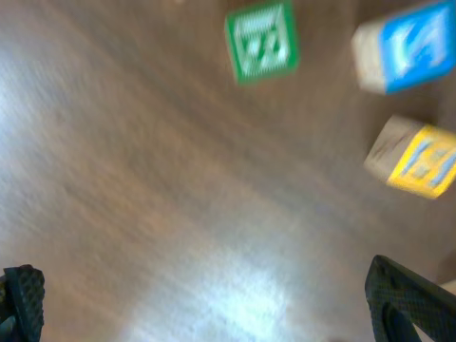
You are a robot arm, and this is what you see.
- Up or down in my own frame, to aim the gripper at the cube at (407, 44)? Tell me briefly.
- Shift up.
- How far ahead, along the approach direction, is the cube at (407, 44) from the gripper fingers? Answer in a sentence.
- To be level with the cube at (407, 44), the gripper must still advance 0.080 m.
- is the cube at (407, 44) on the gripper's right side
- Yes
